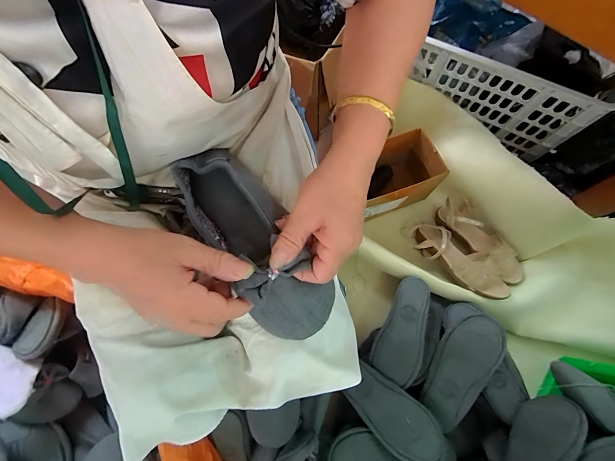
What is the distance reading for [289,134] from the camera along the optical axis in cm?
38.4

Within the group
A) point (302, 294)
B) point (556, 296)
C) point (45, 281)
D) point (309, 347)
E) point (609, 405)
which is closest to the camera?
point (302, 294)

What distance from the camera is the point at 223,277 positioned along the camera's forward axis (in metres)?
0.25

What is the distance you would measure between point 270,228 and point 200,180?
100 millimetres

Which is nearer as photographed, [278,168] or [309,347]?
[309,347]

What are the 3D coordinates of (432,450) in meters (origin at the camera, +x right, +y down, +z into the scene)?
(0.218, 0.385, 0.512)

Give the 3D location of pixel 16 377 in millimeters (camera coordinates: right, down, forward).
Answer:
(-500, 253, 502)

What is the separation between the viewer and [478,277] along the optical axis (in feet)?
2.08

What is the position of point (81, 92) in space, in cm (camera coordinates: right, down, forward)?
(-14.9, -9.1, 19.3)

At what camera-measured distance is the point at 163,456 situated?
1.586 ft

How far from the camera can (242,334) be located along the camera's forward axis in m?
0.34

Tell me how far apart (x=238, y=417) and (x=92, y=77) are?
579 millimetres

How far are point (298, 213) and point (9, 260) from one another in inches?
26.04

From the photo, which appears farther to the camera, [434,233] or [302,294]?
[434,233]

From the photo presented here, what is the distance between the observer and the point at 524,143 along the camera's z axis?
29.96 inches

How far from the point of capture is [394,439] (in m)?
0.53

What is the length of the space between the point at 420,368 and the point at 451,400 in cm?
7.5

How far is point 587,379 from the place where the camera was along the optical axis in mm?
492

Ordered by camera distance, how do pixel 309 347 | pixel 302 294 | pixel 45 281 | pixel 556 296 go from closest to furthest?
pixel 302 294 < pixel 309 347 < pixel 45 281 < pixel 556 296

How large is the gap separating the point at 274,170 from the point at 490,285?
21.98 inches

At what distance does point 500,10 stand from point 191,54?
0.72 m

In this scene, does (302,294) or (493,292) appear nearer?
(302,294)

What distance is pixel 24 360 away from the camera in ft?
1.76
